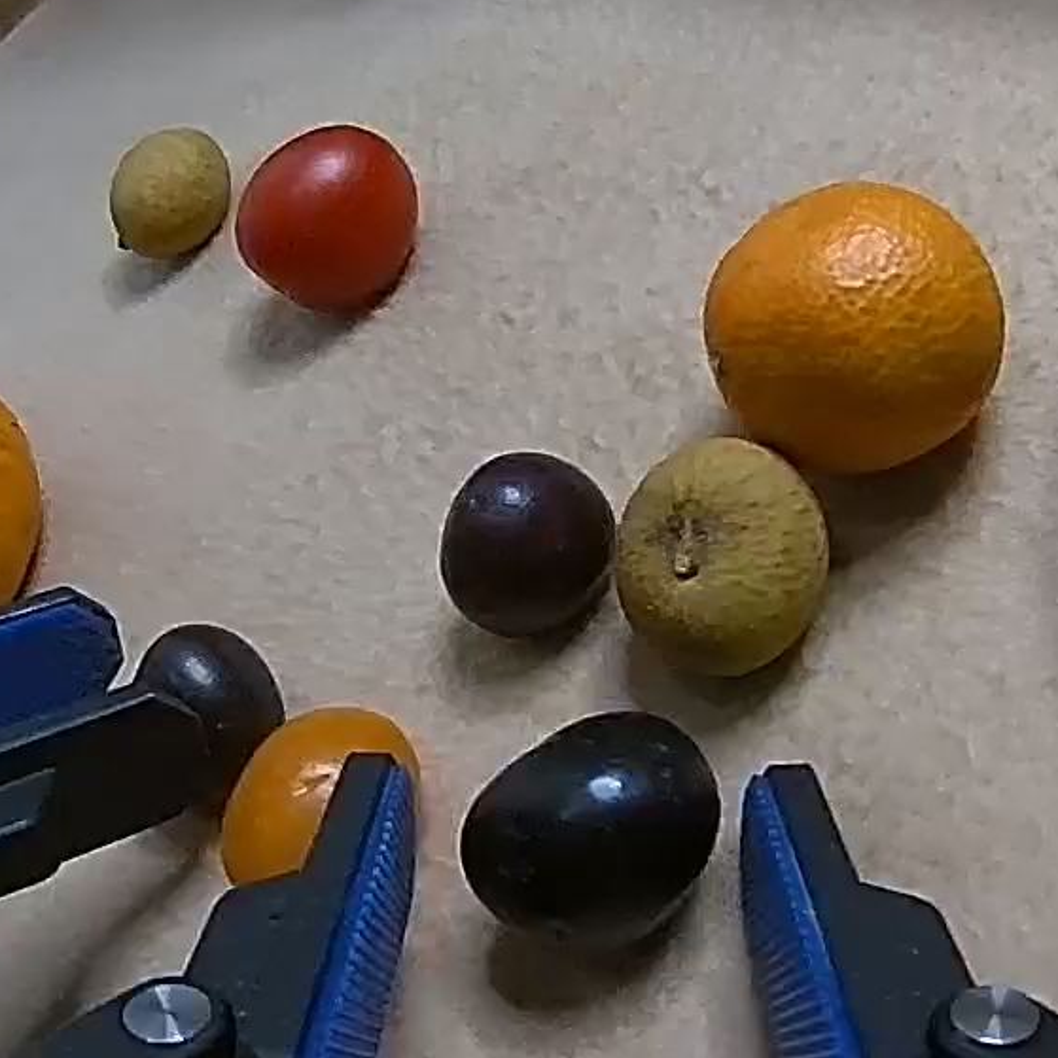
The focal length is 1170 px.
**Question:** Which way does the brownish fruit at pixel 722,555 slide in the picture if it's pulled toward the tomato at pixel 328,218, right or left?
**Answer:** left

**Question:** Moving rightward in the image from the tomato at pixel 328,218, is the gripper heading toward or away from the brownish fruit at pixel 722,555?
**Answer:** toward

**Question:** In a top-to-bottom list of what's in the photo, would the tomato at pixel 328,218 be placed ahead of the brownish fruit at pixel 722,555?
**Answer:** yes

